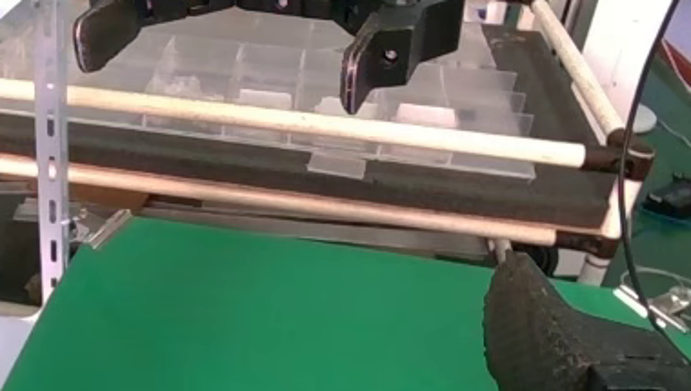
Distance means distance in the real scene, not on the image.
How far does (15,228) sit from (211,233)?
0.827 m

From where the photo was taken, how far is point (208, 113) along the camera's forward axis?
3.156 ft

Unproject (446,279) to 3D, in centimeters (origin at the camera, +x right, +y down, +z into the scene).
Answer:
(9.7, 8.5, 82.3)

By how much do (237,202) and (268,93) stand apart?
0.550 ft

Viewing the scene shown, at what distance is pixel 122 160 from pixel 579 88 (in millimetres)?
674

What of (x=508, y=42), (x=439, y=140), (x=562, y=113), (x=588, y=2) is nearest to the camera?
(x=439, y=140)

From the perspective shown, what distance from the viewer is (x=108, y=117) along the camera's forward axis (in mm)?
1066

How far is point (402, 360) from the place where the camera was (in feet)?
2.329

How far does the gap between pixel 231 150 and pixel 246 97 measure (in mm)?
89

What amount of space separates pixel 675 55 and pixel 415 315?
11.381 feet

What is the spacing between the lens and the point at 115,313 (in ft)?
2.267

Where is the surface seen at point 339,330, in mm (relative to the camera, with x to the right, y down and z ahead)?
(-8, 123, 729)

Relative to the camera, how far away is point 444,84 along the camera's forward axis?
3.914 ft

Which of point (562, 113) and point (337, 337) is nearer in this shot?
point (337, 337)

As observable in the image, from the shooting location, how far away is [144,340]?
0.668 metres

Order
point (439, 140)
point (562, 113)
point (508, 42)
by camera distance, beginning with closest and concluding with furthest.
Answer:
point (439, 140)
point (562, 113)
point (508, 42)

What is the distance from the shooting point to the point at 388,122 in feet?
3.188

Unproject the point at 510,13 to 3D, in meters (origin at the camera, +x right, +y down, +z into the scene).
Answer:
(0.311, -0.354, 1.652)

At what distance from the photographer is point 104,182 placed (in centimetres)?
99.7

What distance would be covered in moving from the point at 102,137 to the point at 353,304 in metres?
0.472

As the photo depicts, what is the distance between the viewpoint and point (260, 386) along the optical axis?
0.648 m

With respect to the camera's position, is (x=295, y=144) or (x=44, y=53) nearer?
(x=44, y=53)

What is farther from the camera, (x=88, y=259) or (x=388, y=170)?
(x=388, y=170)
